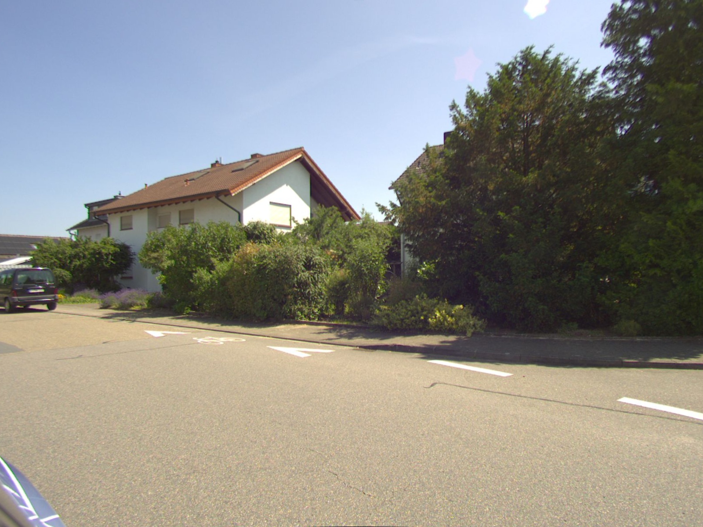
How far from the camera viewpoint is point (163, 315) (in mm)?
16470

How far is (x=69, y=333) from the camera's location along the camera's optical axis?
11.6 m

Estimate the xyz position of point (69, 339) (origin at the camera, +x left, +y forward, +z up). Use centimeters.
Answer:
(680, 1077, -178)

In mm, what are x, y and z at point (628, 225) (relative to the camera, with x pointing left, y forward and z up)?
(-6369, 9906, 844)

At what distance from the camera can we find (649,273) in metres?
9.11

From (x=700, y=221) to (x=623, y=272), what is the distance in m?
1.74

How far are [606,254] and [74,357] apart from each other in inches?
439

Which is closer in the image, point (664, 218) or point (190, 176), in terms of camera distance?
point (664, 218)

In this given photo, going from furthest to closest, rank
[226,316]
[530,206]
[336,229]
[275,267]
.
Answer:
[336,229]
[226,316]
[275,267]
[530,206]

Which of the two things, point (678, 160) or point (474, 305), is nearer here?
point (678, 160)

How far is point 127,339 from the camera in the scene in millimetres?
10646

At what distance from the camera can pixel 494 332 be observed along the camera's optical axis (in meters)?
10.0

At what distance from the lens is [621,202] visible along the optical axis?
9285 millimetres

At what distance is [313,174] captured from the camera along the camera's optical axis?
27.0m

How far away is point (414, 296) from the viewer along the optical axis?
1068cm

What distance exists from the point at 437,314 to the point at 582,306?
3148 mm

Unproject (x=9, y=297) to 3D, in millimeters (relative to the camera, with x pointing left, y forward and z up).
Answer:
(13449, 17604, -1287)

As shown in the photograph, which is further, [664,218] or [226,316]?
[226,316]

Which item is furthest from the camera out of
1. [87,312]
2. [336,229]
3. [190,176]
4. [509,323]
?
[190,176]

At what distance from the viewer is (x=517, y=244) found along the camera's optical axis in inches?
388

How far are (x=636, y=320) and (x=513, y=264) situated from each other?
270cm

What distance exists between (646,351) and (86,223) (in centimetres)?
4800

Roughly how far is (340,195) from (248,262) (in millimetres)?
15427
